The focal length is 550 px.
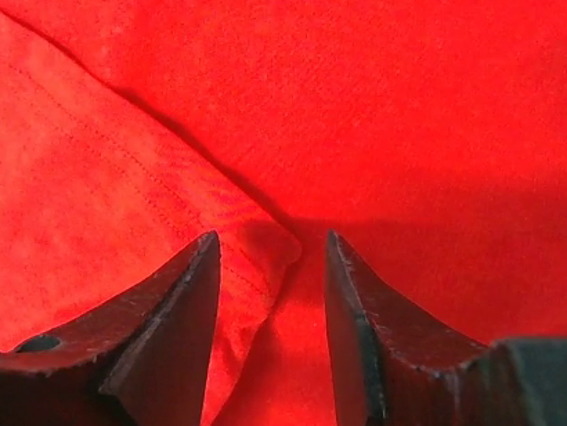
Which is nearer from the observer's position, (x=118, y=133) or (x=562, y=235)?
(x=562, y=235)

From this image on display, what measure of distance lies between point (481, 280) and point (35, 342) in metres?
0.119

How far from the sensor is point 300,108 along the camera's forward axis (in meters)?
0.156

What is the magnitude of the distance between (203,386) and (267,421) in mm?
63

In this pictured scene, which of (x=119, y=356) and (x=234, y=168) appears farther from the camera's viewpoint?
(x=234, y=168)

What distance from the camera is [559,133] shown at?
0.458 ft

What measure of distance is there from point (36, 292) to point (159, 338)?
0.131m

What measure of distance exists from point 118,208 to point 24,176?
3.7 centimetres

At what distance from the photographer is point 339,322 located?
10.7 centimetres

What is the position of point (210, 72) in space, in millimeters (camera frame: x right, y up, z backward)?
(-22, 42, -160)

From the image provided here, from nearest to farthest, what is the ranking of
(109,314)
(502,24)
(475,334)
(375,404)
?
1. (375,404)
2. (109,314)
3. (502,24)
4. (475,334)

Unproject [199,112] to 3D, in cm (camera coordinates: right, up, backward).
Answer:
(-2.5, 3.0, -16.4)

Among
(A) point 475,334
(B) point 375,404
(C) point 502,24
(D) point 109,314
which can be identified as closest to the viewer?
(B) point 375,404

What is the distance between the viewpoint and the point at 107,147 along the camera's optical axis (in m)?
0.174

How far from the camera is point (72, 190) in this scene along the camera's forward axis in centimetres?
18.2

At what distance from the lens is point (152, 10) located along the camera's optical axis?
159 mm

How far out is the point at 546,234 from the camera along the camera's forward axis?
0.481 ft

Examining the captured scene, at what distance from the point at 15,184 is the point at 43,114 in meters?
0.028

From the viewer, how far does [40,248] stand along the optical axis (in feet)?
0.630

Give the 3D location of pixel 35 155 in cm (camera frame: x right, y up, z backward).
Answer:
(-8.4, 1.9, -18.3)

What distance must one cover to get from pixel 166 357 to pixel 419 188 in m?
0.089

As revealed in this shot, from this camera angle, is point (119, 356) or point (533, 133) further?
point (533, 133)

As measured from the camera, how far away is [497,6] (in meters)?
0.136
